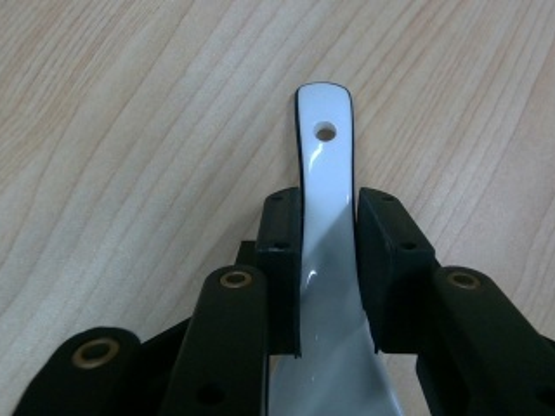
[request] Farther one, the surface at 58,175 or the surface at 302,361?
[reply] The surface at 58,175.
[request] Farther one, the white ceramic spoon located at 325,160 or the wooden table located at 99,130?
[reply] The wooden table.
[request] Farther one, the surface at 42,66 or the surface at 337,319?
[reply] The surface at 42,66.
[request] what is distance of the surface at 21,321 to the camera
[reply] 0.109 m.
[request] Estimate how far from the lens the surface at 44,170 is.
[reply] 0.117 m.
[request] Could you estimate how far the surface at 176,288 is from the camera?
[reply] 0.110 m.
